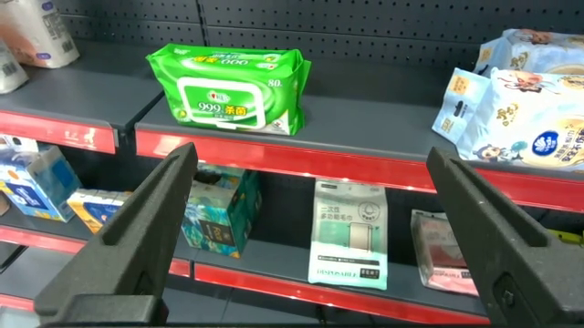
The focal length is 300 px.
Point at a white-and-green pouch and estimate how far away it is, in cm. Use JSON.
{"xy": [348, 231], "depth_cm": 69.2}
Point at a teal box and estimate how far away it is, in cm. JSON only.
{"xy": [219, 211], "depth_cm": 61.5}
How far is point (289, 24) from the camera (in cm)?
60.3
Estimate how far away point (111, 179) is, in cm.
92.8
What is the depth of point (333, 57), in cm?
62.7
